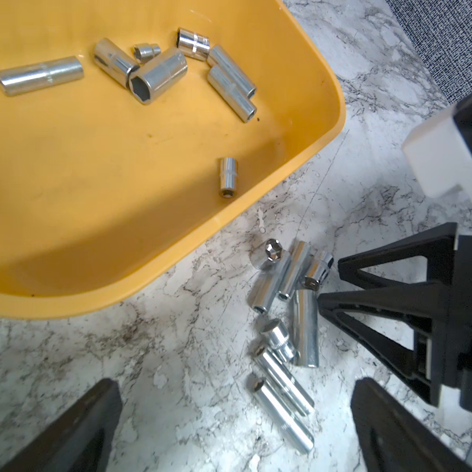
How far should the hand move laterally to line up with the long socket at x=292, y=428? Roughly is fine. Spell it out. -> three centimetres right
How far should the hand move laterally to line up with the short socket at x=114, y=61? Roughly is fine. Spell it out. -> eight centimetres left
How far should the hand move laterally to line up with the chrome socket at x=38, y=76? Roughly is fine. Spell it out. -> eleven centimetres left
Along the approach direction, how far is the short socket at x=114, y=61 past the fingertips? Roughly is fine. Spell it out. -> fourteen centimetres
